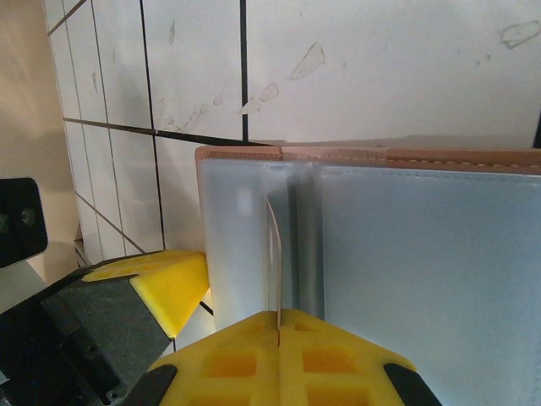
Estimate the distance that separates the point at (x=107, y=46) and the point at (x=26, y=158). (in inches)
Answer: About 13.5 in apart.
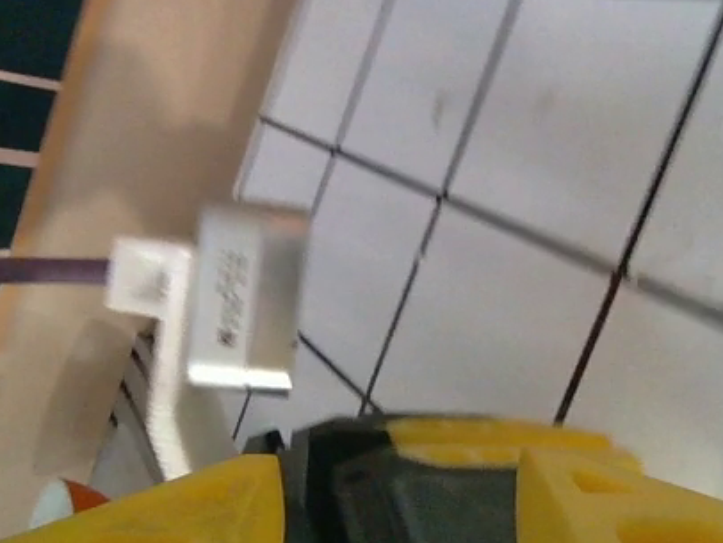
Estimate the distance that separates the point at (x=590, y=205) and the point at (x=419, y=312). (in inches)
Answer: About 3.7 in apart.
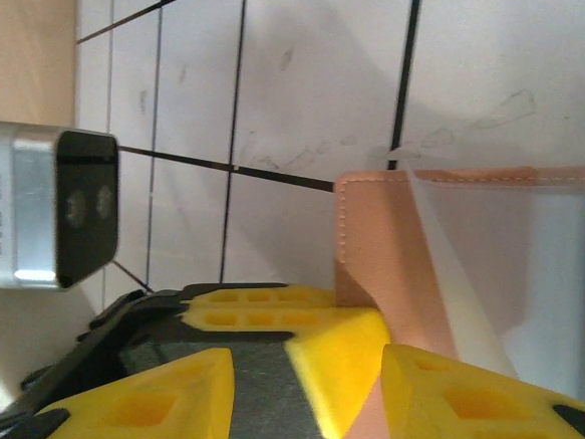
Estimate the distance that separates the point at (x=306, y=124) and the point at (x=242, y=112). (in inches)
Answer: About 1.9 in apart.
